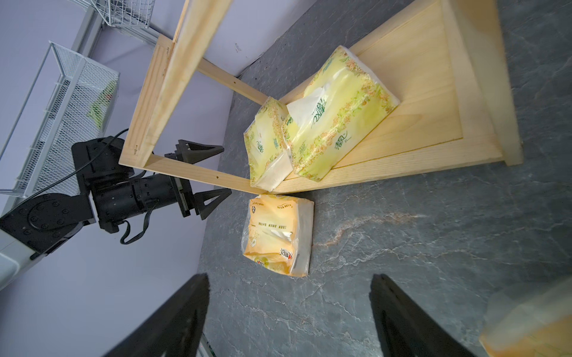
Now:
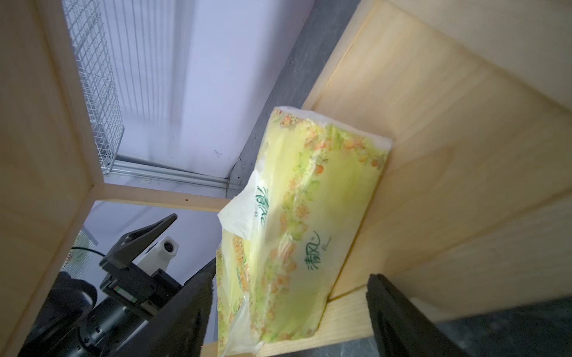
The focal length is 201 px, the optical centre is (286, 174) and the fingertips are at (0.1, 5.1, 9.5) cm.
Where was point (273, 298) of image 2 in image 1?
[315, 155]
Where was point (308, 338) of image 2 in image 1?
[316, 181]
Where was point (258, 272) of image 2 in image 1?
[307, 141]
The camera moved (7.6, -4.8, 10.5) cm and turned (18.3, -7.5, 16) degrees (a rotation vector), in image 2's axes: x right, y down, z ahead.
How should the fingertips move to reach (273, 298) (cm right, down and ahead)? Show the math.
Same point in image 1: (315, 155)
Lens distortion: small, but non-square pixels can throw off triangulation
Depth ≈ 12.4 cm
Right of the camera ≈ -0.8 cm
Down from the camera ≈ 7.2 cm
From the fingertips = (right, down, depth) - fingertips = (-0.8, 7.2, 12.4) - (0.1, 5.1, 9.5) = (-0.9, 2.1, 2.9) cm
If I closed now, would that point be between the fingertips? no
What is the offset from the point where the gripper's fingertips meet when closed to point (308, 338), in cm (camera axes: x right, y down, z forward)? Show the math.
Same point in image 1: (316, 181)
Lens distortion: small, but non-square pixels can throw off triangulation
Depth ≈ 16.3 cm
Right of the camera ≈ 1.7 cm
Down from the camera ≈ 12.4 cm
From the fingertips = (right, down, depth) - fingertips = (1.7, 12.4, 16.3) - (0.1, 5.1, 9.5) = (1.6, 7.3, 6.8) cm
If I closed now, would that point be between the fingertips? no
